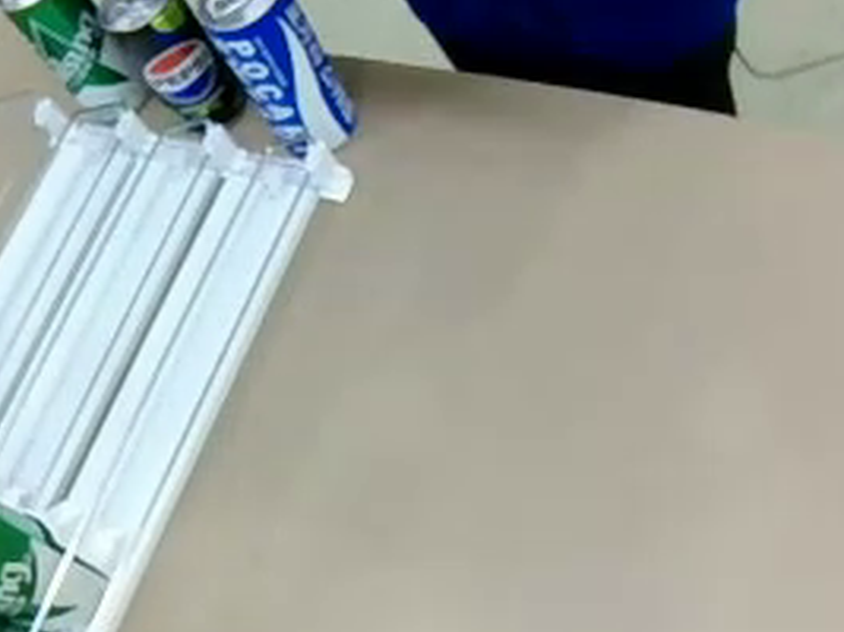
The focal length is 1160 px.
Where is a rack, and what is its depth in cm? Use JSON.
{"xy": [74, 358], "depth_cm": 71.5}
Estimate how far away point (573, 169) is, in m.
0.64
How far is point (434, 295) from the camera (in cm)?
64.3
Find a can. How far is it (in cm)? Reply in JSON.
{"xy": [251, 11], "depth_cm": 61.6}
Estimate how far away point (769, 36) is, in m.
1.63
